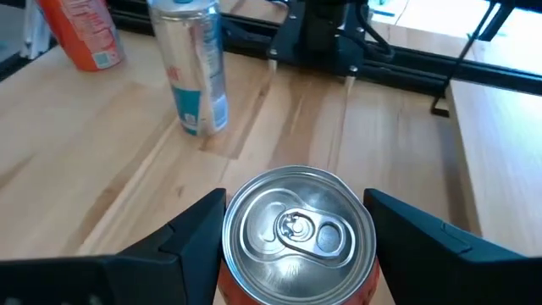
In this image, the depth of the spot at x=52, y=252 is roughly 21.5 cm.
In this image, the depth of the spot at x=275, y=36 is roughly 38.9 cm.
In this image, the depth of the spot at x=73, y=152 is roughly 27.6 cm.
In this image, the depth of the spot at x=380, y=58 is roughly 37.1 cm.
